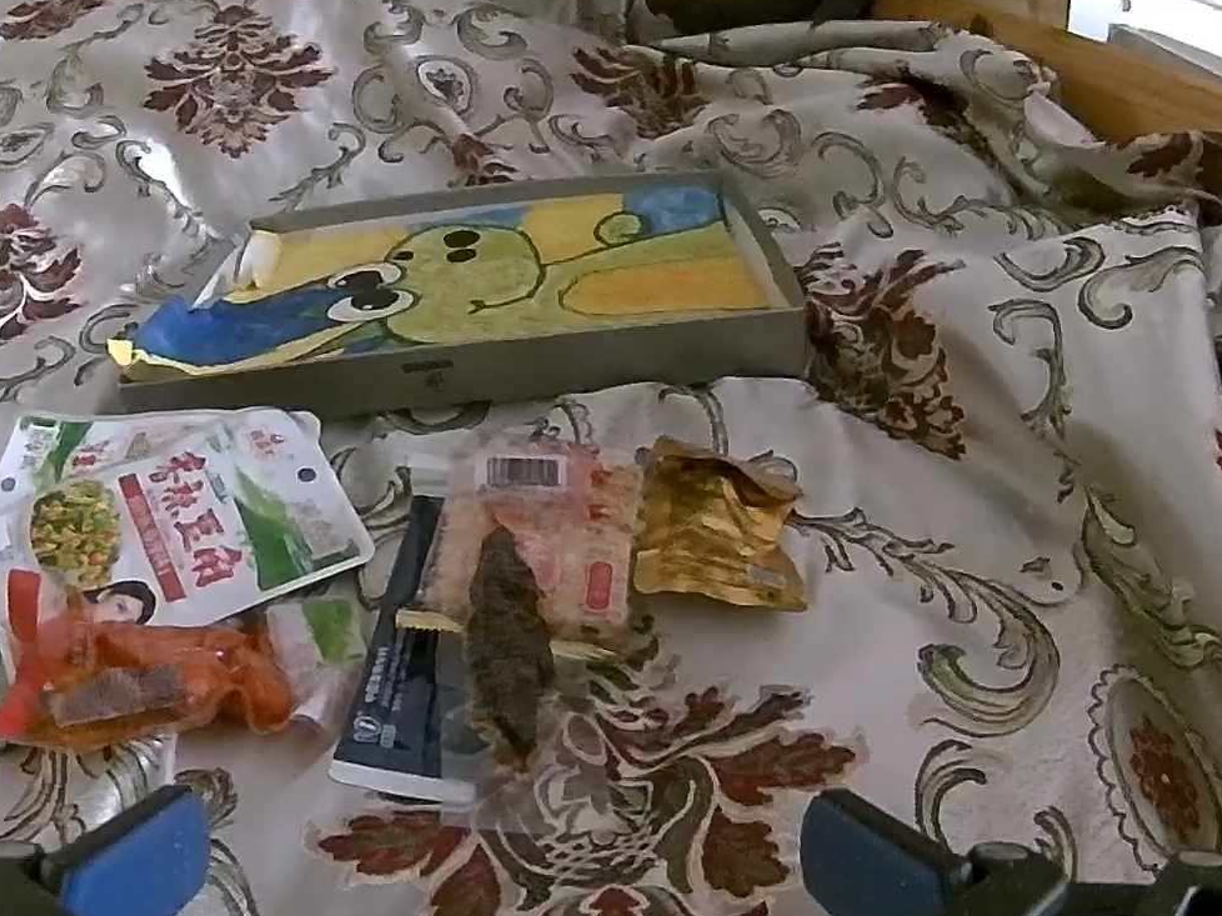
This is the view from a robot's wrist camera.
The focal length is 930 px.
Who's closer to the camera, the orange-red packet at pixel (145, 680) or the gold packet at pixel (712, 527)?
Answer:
The orange-red packet is nearer the lens.
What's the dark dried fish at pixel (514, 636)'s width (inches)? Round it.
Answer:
Just about 1 in.
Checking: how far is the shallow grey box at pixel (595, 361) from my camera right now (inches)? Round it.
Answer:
I'd estimate 17 in.
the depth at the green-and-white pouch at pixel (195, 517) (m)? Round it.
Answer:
About 0.37 m from the camera.
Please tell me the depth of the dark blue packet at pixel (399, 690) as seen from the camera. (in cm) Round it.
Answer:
That's 31 cm.
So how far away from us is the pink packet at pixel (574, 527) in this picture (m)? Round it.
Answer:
It's 0.34 m away.
